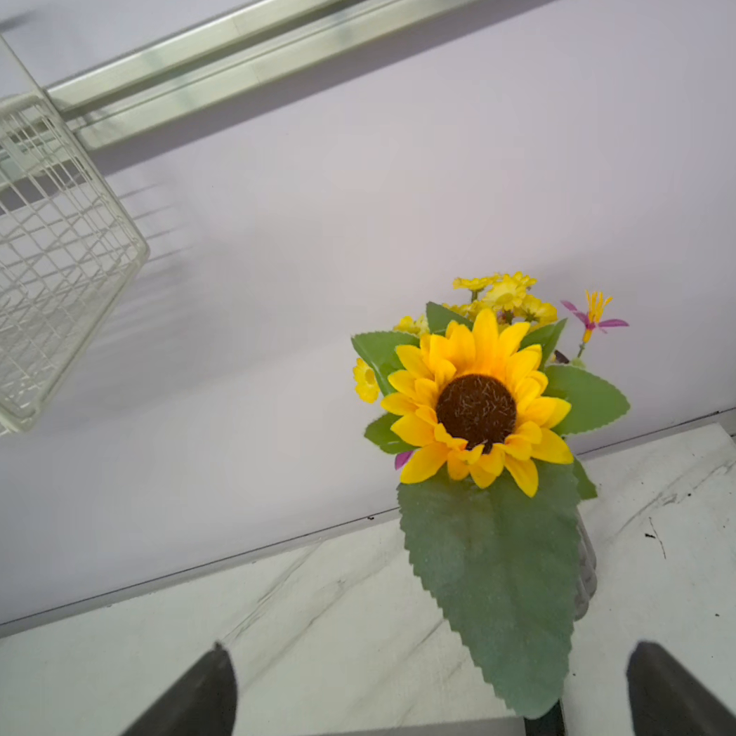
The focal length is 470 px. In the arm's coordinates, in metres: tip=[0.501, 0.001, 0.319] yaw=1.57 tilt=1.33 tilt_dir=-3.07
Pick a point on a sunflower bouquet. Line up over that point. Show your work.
Sunflower bouquet: at (475, 410)
Where the gripper would land: below the image
Error right in the image ≈ 0.009 m
Error up in the image ≈ 0.116 m
Image right, in the arm's axes = (cos(yaw), sin(yaw)) = (cos(1.57), sin(1.57)) = (0.001, 1.000)
Image up, in the arm's axes = (-sin(yaw), cos(yaw)) = (-1.000, 0.001)
Move = error right × image right + error up × image up = 0.009 × (0.001, 1.000) + 0.116 × (-1.000, 0.001) = (-0.116, 0.009) m
Goal = tip + move = (0.501, 0.001) + (-0.116, 0.009) = (0.385, 0.010) m
Distance to move = √((-0.116)² + 0.009²) = 0.116 m
Lined up before the move (within 0.02 m)? 0.116 ≥ 0.02, so no
